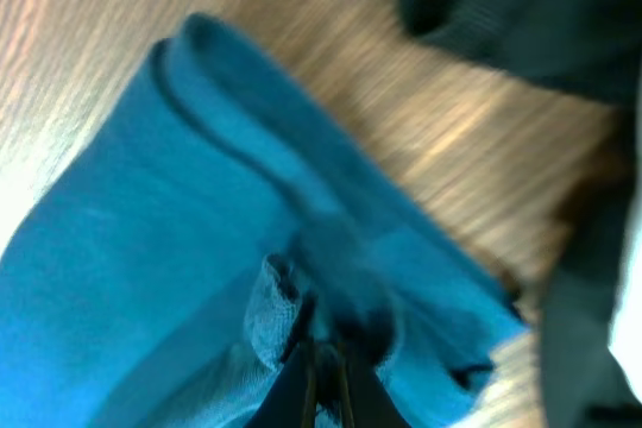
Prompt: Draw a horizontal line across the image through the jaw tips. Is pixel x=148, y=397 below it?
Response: Yes

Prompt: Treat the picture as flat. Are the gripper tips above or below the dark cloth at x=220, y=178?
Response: Below

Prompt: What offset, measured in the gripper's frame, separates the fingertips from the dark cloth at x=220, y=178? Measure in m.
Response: Left by 0.030m, then up by 0.036m, then forward by 0.026m

